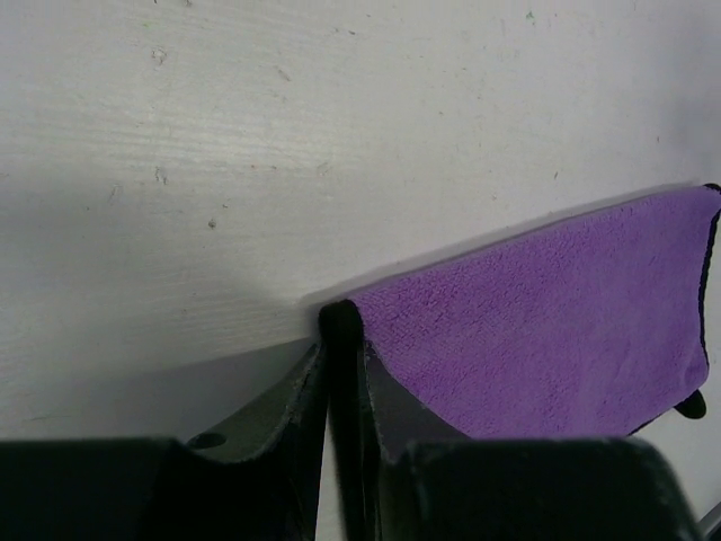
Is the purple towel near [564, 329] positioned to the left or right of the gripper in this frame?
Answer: right
